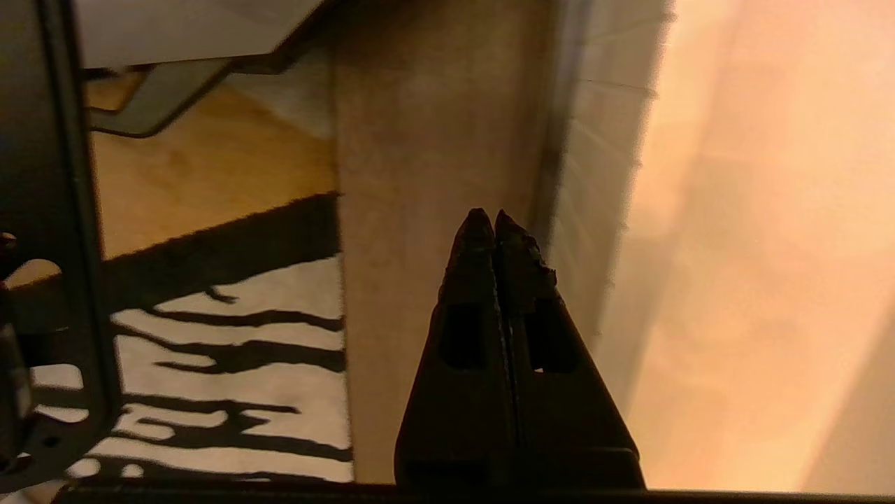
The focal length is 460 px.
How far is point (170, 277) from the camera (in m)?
0.642
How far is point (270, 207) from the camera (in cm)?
59.8
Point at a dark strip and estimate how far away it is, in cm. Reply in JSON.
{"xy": [259, 319], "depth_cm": 66.6}
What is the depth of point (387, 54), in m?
0.521
